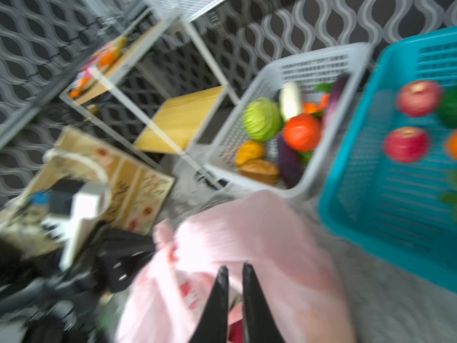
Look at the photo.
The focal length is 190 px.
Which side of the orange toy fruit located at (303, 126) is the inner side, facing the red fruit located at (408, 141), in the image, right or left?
Right.
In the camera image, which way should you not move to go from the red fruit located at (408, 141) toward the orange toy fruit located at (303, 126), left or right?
Right.
